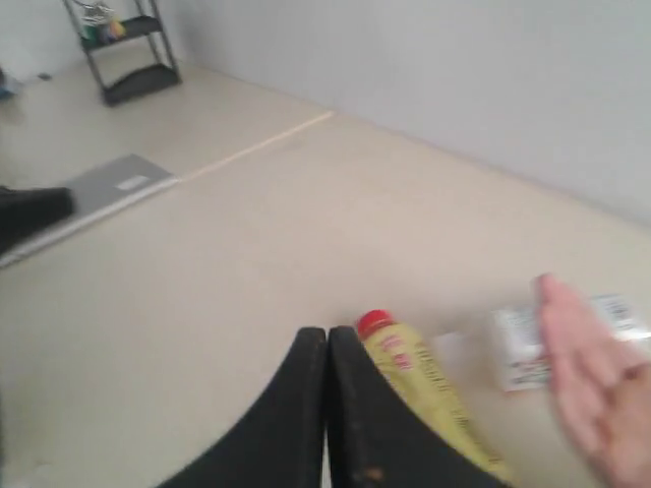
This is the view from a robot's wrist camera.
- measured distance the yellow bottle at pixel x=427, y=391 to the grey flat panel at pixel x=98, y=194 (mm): 721
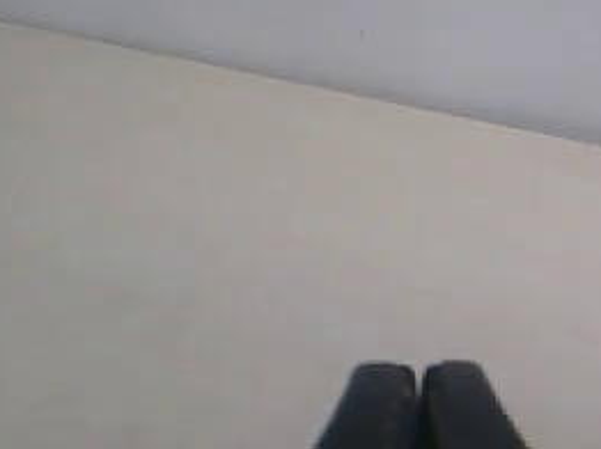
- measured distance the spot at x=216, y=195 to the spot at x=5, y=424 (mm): 213
